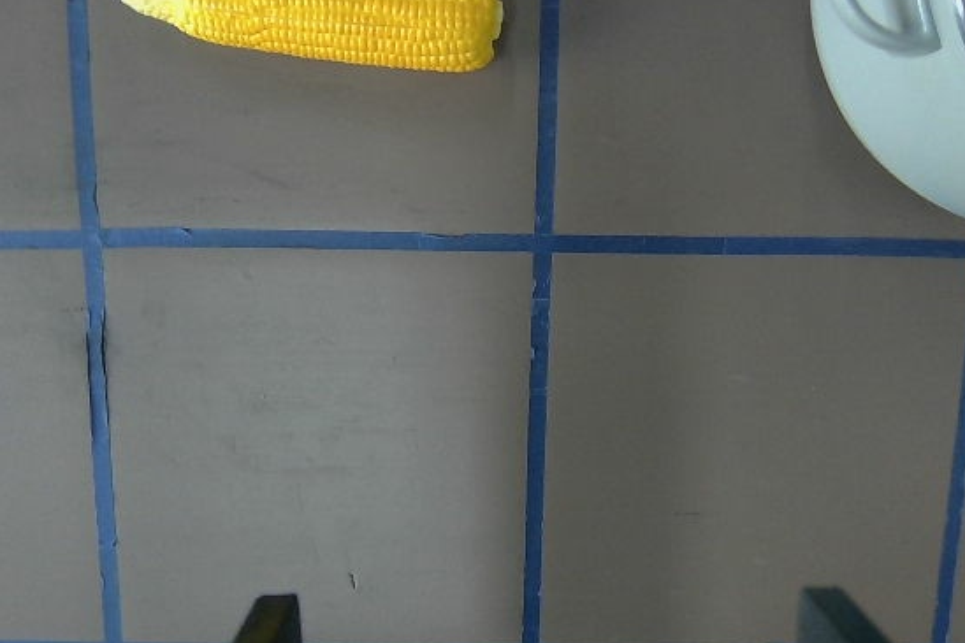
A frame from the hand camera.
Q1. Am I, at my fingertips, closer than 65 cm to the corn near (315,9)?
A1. Yes.

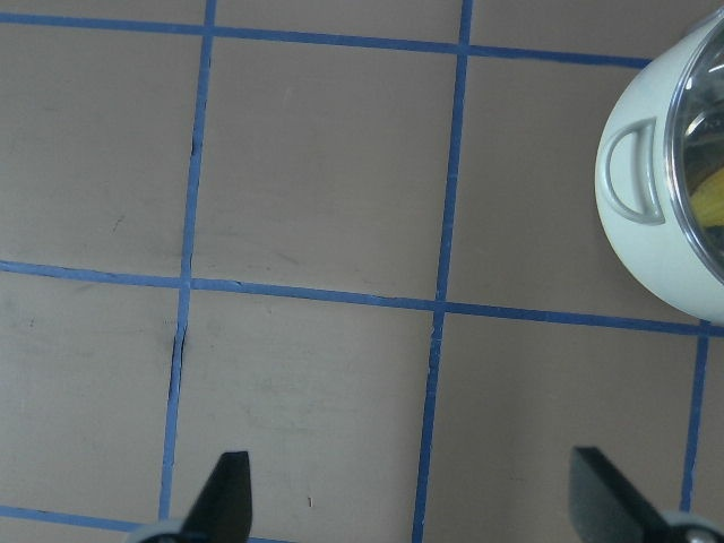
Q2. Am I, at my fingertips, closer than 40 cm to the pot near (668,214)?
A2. Yes.

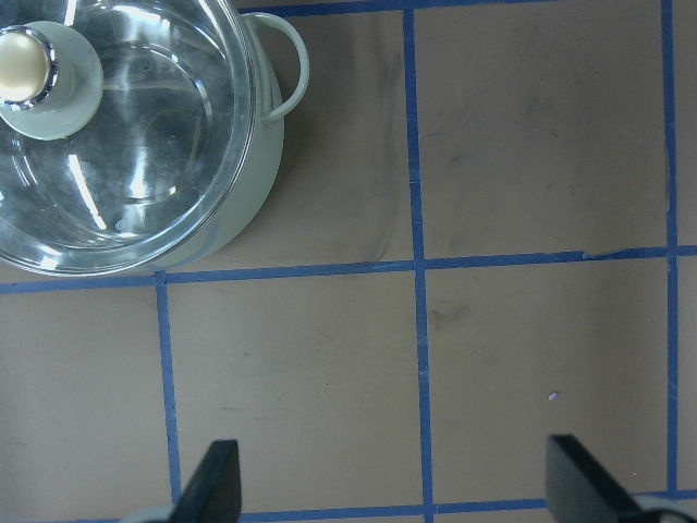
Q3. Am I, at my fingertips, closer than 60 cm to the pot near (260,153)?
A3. Yes.

